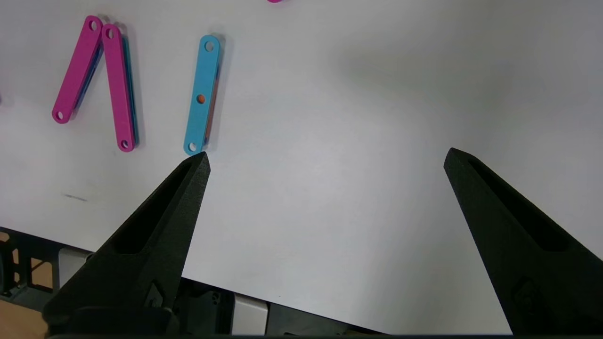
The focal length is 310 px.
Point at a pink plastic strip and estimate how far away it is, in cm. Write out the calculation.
Pixel: (111, 34)
Endpoints: (110, 24), (126, 151)
Span in pixels = √((126 - 110)² + (151 - 24)²) = 128 px
True span ≈ 12.9 cm
Distance from the camera = focal length × true span / span in pixels = 310 × 12.9 / 128 = 31.2 cm
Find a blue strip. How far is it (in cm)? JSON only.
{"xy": [208, 58], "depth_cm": 28.9}
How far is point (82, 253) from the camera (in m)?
0.493
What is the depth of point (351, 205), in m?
0.312
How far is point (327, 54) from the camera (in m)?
0.278
